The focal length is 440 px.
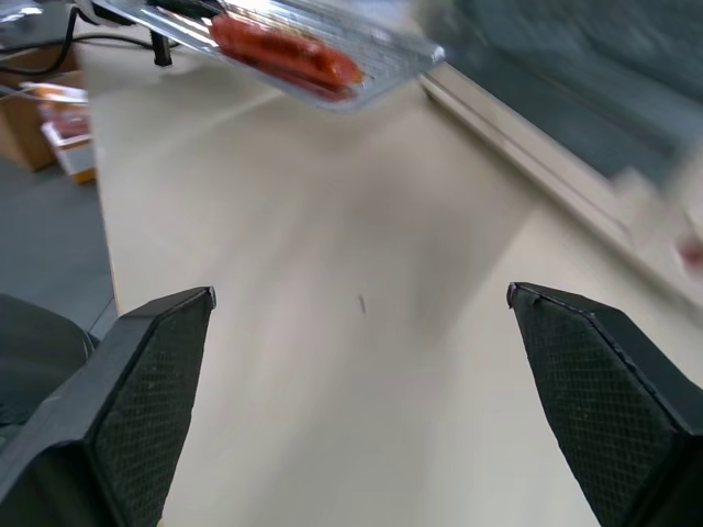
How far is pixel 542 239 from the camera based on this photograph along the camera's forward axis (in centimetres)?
29.9

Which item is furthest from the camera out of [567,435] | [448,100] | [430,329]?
[448,100]

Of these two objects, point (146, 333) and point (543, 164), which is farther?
point (543, 164)

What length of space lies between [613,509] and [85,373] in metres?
0.08

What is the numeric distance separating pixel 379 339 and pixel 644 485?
0.561 ft

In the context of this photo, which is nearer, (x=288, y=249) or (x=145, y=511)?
(x=145, y=511)

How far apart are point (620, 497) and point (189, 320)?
0.08 meters

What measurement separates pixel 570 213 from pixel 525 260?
0.06 meters

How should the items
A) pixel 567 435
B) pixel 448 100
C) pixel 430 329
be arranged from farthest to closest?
1. pixel 448 100
2. pixel 430 329
3. pixel 567 435

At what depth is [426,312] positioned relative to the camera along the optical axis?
0.800 ft

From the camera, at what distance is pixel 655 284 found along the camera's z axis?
267mm

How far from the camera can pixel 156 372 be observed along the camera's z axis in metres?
0.07

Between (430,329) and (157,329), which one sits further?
(430,329)

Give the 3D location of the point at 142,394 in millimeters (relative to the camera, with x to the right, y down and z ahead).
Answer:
(-31, 20, 66)

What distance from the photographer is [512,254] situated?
0.942 feet

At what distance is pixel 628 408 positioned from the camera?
0.207 ft

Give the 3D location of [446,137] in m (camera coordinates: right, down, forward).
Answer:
(0.085, -0.105, 0.364)

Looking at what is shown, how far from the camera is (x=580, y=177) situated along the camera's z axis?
0.907ft

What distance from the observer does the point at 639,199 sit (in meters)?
0.25

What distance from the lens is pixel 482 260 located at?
0.28 meters

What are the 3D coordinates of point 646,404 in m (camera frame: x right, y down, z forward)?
(0.042, 0.020, 0.060)

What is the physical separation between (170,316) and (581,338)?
0.238 ft
